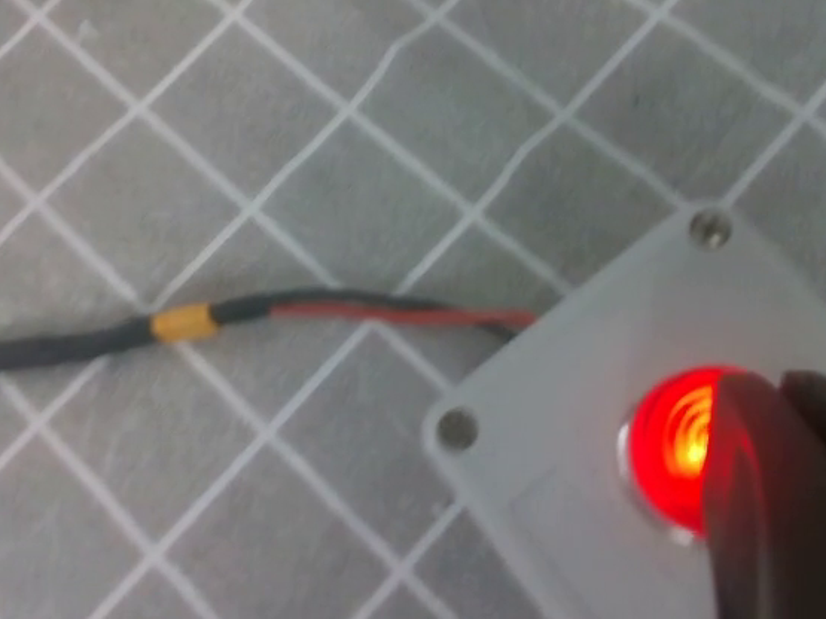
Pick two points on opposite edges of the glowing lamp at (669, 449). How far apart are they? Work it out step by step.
True size ≈ 2.3 cm
Edges: (654, 510), (690, 369)
Apparent size = √((690 - 654)² + (510 - 369)²) = 146 px
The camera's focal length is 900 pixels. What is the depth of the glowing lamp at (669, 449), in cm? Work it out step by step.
Depth = focal length × true size / apparent size = 900 × 2.3 / 146 = 14.2 cm
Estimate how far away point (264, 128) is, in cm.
26.6
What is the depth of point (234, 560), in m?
0.23
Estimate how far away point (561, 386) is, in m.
0.16
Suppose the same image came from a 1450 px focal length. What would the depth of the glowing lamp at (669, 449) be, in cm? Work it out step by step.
Depth = focal length × true size / apparent size = 1450 × 2.3 / 146 = 22.8 cm
